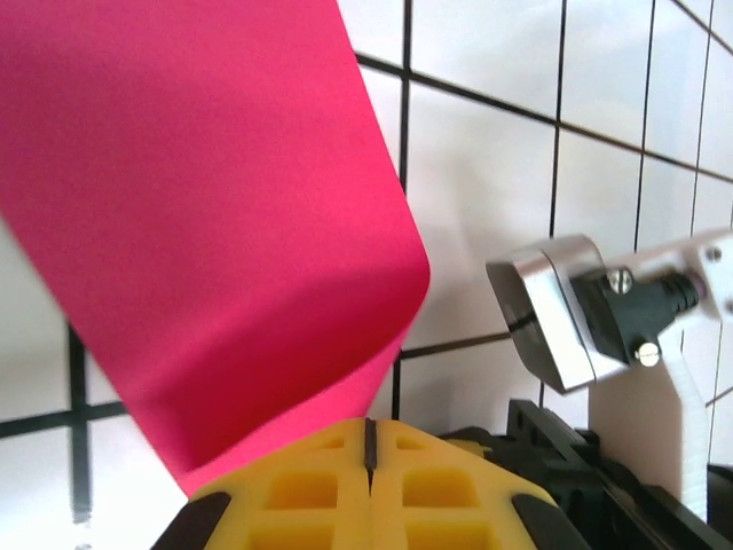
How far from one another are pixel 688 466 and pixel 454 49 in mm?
154

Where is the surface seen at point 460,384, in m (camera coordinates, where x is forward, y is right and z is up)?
(0.190, 0.040, -0.045)

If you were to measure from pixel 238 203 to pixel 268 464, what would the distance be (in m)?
0.075

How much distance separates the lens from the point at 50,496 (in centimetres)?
10.3

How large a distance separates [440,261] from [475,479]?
115 mm

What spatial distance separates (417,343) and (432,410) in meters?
0.030

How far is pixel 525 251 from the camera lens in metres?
0.133

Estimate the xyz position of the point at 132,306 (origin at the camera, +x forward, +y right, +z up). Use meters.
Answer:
(0.110, -0.057, -0.007)

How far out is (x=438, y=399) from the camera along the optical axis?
182mm

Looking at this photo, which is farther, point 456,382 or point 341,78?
point 456,382

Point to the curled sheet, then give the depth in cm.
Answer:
[219, 217], 12.2 cm

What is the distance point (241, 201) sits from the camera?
12.5 cm

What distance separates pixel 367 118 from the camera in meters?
0.148

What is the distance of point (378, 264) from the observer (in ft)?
0.513

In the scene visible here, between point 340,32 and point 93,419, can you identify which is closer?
point 93,419

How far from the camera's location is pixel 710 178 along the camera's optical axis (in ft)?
1.181

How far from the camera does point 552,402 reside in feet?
0.779

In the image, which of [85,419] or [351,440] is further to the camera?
[85,419]
